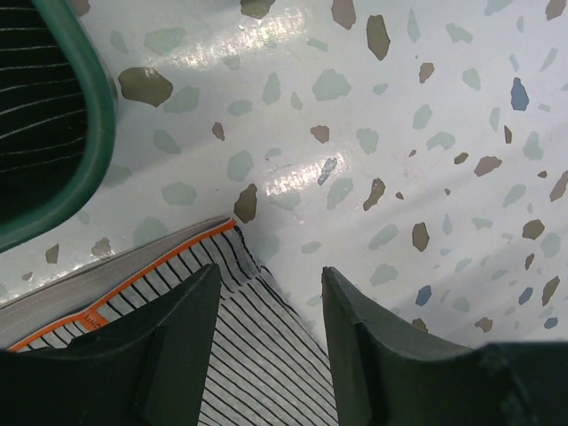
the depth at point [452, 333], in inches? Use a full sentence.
Point [452, 333] is at a depth of 10.1 inches.

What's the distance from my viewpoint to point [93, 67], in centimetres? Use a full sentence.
Looking through the camera, point [93, 67] is about 6.9 centimetres away.

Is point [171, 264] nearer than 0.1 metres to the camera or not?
Nope.

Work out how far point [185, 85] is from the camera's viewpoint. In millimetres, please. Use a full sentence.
The distance from the camera to point [185, 85] is 152 millimetres.

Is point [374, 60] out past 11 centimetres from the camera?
Yep.

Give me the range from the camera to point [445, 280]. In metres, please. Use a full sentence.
Point [445, 280] is at a depth of 0.238 metres.

